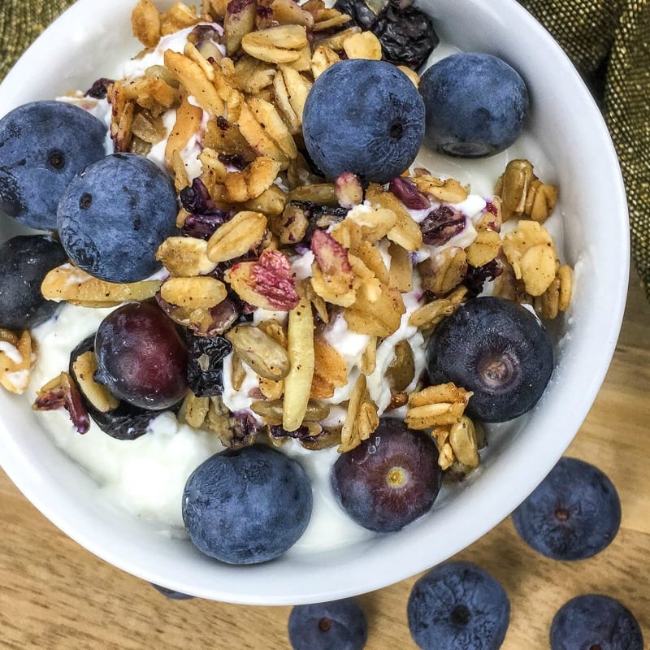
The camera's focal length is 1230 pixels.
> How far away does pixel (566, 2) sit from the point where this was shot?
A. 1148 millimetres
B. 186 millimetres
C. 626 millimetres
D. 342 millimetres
B
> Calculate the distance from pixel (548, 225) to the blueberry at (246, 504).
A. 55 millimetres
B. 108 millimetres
A
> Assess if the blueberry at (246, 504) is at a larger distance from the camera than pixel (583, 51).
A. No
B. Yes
A
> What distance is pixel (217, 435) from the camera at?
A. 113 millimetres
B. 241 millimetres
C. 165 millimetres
C
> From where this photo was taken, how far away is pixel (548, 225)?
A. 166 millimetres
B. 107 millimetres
A
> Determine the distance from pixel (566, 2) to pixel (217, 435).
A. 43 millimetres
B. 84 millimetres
B
